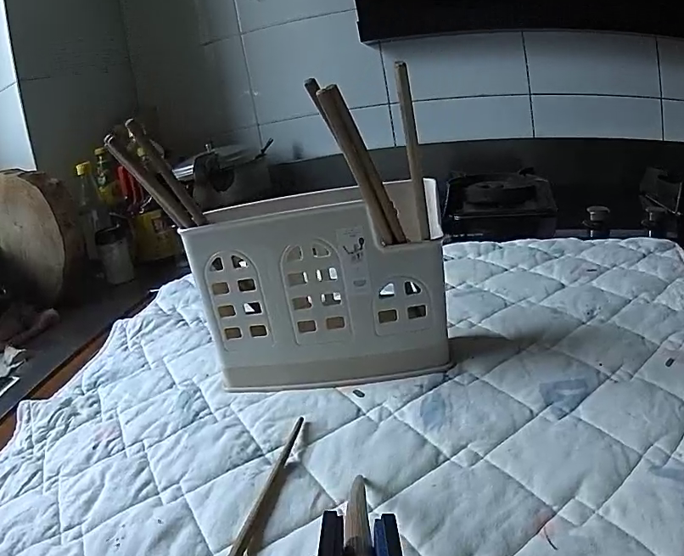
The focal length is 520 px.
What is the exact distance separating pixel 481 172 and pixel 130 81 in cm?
92.6

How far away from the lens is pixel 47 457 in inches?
14.82

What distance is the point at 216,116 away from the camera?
128.2 cm

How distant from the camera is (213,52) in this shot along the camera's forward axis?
1.22 m

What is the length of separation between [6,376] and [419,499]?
0.63 meters

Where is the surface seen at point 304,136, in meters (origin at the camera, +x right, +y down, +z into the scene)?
(-0.092, -0.353, 1.259)

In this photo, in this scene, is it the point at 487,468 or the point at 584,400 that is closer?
the point at 487,468

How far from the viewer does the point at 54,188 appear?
0.80 metres

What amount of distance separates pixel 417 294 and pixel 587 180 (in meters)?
0.93

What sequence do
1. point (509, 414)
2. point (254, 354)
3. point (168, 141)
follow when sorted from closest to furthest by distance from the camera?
point (509, 414) → point (254, 354) → point (168, 141)

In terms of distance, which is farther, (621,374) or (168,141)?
(168,141)

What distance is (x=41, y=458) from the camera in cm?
37.7

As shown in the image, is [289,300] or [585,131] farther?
[585,131]

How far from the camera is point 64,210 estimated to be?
0.81 meters

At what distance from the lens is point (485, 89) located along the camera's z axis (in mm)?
1132

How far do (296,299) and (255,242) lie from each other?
52mm

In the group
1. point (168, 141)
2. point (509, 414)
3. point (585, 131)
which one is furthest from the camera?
point (168, 141)

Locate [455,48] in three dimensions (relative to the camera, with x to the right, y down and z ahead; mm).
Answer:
(251, -542, 1113)

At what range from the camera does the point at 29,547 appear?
27.1cm

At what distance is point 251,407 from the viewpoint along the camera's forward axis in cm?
39.5

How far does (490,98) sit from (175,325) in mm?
894

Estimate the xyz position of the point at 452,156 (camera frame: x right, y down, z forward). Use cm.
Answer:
(25.1, -28.9, 118.0)

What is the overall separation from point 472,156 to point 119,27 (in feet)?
3.20
